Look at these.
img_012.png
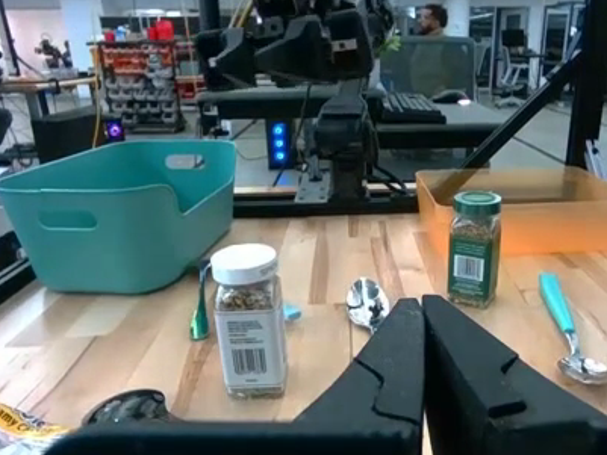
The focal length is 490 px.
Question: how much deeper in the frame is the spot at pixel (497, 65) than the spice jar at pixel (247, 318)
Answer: Roughly 3589 millimeters.

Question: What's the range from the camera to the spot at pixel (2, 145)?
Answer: I'd say 4531 millimeters.

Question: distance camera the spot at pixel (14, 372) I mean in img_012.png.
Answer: It's about 429 millimeters away.

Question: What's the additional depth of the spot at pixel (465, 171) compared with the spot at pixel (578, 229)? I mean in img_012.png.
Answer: Roughly 168 millimeters.

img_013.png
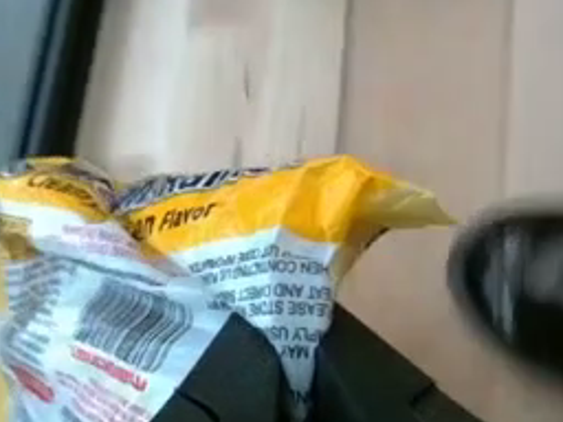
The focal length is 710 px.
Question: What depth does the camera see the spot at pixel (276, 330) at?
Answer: About 91 millimeters.

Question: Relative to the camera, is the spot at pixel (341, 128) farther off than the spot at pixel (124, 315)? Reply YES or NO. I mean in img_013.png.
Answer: YES

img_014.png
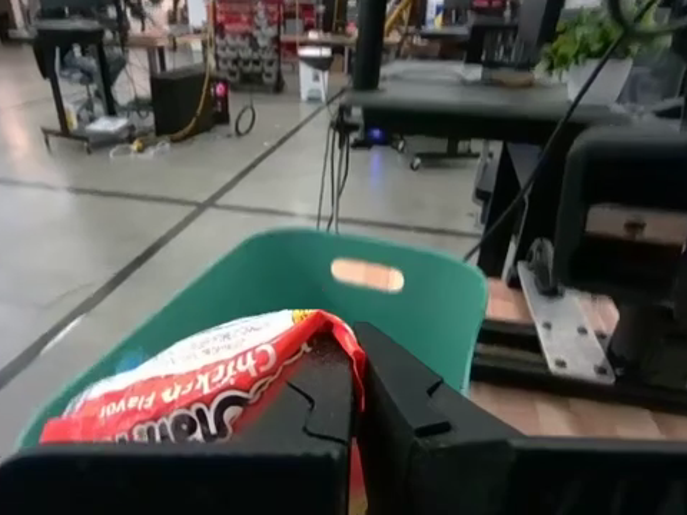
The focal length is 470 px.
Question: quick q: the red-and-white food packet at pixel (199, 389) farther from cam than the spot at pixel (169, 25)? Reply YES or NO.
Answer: NO

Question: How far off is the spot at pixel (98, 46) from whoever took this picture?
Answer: Roughly 3624 millimeters from the viewpoint.

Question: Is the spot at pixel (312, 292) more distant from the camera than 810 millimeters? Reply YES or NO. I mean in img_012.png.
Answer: NO

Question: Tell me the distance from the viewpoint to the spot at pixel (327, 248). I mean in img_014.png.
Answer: 385 millimeters or so.

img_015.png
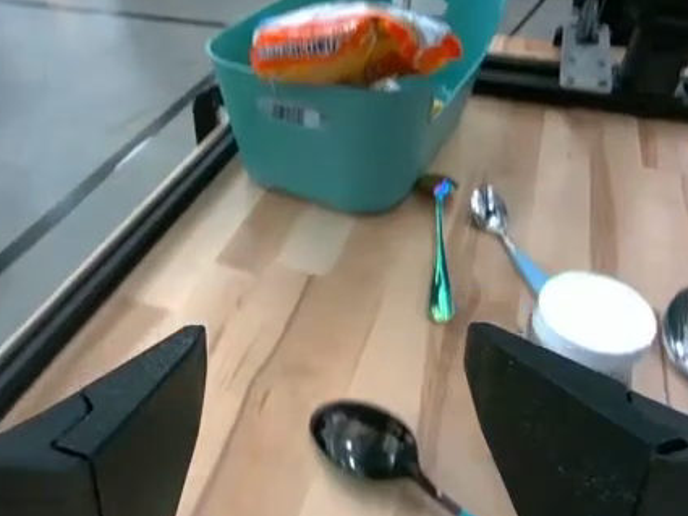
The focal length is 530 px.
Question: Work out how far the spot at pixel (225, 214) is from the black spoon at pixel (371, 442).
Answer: I get 237 millimeters.

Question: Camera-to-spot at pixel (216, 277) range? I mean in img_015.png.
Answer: Approximately 383 millimeters.

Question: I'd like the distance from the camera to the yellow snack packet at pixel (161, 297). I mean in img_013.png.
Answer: Roughly 108 millimeters from the viewpoint.

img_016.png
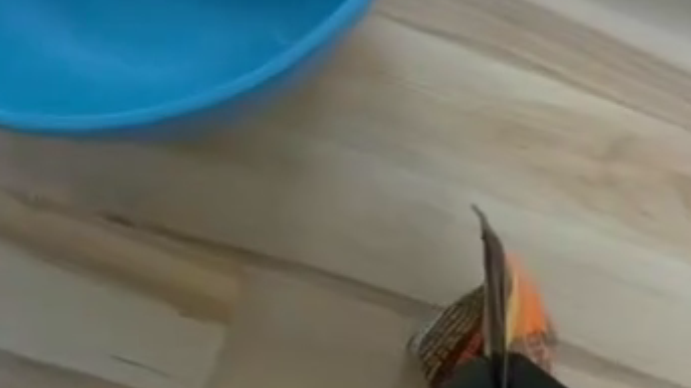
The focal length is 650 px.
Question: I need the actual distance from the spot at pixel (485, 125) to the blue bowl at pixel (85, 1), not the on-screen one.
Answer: 126 millimeters or so.

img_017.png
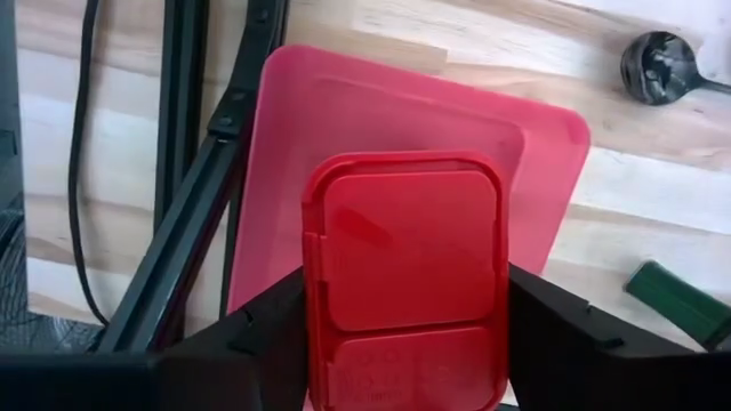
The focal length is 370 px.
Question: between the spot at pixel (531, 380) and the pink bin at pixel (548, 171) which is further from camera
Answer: The pink bin at pixel (548, 171), I'd say.

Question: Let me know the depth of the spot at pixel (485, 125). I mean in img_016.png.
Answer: It's roughly 208 millimeters from the lens.

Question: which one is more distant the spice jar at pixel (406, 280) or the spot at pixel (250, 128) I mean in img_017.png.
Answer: It's the spot at pixel (250, 128).

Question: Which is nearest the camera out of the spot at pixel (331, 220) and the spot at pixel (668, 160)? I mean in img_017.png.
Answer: The spot at pixel (331, 220), I think.

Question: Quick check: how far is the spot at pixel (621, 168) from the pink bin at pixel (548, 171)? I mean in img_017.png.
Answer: About 54 millimeters apart.

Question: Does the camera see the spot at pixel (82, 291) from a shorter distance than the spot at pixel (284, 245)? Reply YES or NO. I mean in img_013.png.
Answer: NO

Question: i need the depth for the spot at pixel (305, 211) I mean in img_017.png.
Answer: Maybe 77 millimeters.

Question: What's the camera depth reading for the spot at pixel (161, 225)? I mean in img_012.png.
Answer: Somewhere near 522 millimeters.

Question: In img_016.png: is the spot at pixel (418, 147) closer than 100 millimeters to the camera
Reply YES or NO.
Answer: NO

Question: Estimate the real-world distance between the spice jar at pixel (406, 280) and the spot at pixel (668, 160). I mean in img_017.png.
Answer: Around 289 millimeters, point to point.

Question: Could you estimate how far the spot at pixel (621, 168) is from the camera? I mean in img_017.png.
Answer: 272 millimeters.

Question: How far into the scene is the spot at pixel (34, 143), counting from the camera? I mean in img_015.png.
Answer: The spot at pixel (34, 143) sits about 2118 millimeters away.

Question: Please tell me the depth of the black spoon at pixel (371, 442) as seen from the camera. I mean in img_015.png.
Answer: Roughly 278 millimeters from the viewpoint.

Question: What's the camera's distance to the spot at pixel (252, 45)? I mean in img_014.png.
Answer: I'd estimate 5245 millimeters.

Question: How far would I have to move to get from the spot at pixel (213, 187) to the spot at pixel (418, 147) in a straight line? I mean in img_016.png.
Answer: My estimate is 64 millimeters.

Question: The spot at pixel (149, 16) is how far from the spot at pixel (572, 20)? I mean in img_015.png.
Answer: They're about 3097 millimeters apart.

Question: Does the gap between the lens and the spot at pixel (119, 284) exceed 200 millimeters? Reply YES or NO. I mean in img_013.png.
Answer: NO

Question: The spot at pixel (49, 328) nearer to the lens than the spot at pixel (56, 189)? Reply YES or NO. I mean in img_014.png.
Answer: YES

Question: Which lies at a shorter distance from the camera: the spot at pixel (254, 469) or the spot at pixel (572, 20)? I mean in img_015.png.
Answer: The spot at pixel (254, 469), it seems.

